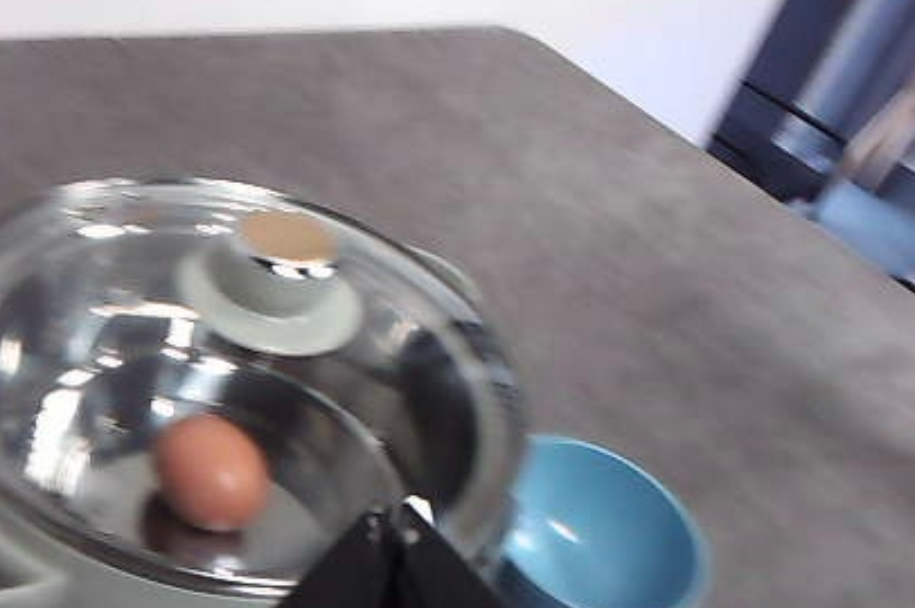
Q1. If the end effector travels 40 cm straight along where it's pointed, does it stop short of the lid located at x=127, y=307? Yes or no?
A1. no

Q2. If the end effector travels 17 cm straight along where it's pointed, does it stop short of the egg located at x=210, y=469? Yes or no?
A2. yes

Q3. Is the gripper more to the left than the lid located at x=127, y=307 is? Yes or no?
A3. no

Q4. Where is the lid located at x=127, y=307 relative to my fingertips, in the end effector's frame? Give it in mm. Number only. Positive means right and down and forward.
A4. -119, 81, 323

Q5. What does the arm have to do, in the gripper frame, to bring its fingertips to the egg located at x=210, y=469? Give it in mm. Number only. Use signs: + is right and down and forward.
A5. -75, 131, 262

